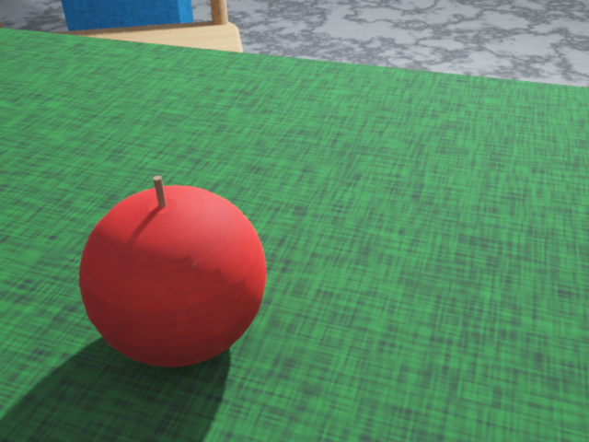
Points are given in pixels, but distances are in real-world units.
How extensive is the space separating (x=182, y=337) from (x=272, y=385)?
0.039 metres

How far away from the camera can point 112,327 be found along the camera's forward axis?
180mm

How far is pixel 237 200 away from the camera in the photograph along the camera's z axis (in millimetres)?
290

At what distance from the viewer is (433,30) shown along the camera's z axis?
2.357 metres

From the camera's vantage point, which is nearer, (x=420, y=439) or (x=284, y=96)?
(x=420, y=439)

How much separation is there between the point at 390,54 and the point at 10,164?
1.989m

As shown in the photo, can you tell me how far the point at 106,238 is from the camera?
18.2 cm

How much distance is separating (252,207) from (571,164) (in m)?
0.166

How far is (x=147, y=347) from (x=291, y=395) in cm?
5.0

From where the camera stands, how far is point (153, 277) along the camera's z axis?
0.173 m

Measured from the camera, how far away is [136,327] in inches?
6.94

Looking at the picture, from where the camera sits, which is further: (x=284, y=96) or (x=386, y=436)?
(x=284, y=96)

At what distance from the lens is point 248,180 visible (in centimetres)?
30.5

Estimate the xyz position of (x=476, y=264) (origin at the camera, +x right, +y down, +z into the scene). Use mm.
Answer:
(75, 18, 247)

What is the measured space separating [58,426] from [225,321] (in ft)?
0.209

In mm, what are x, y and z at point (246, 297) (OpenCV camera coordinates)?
(-15, 24, 187)

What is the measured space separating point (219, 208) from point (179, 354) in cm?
4.7

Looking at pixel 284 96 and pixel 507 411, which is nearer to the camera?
pixel 507 411

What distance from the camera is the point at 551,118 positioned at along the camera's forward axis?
35.1 cm

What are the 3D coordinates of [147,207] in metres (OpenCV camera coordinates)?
(-0.046, -0.004, 0.186)

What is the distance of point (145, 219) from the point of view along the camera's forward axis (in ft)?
0.597
